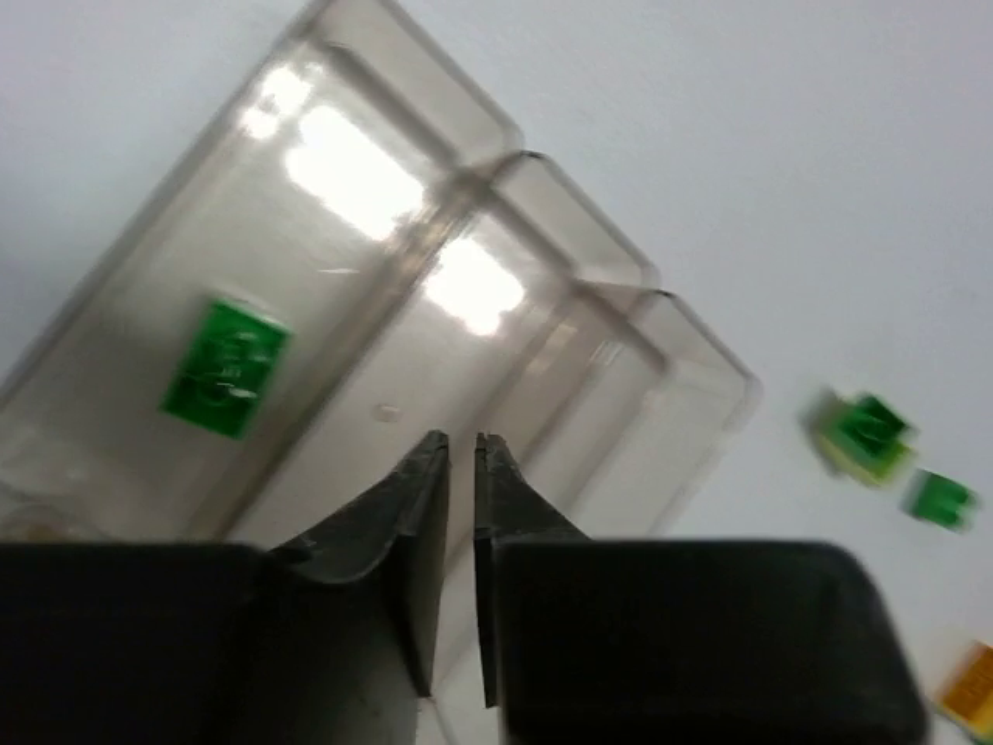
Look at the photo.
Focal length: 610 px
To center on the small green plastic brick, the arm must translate left.
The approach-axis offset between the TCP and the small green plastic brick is 6 centimetres.
